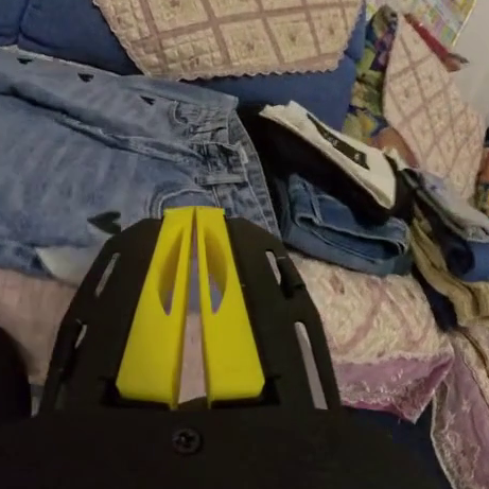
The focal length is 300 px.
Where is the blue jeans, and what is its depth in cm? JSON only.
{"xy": [317, 225], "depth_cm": 54.7}
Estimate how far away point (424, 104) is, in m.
1.288
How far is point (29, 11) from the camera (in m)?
0.802
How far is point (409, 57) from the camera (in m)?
1.194
